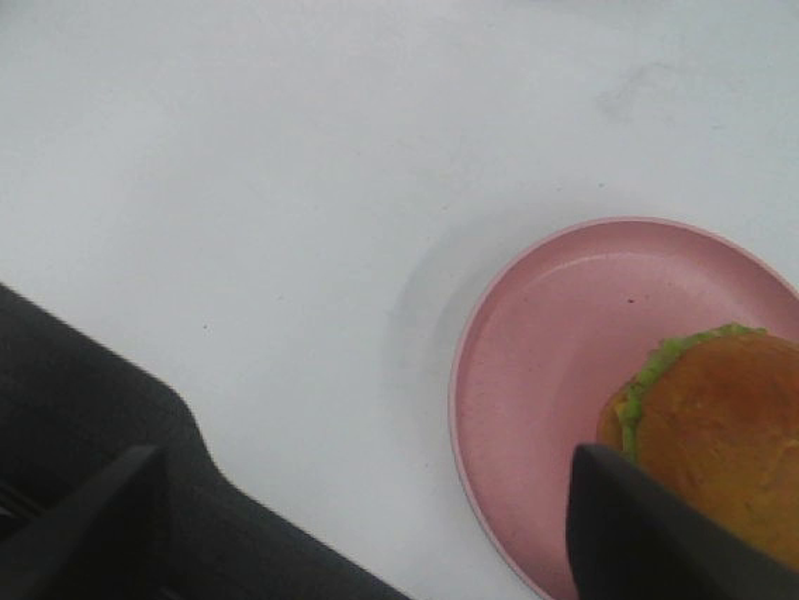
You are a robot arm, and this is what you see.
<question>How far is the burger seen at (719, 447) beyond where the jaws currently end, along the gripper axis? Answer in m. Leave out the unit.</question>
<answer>0.134</answer>
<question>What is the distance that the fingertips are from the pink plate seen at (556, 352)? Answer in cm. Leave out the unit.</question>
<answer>27.1</answer>
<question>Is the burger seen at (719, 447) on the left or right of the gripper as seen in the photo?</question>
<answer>right</answer>
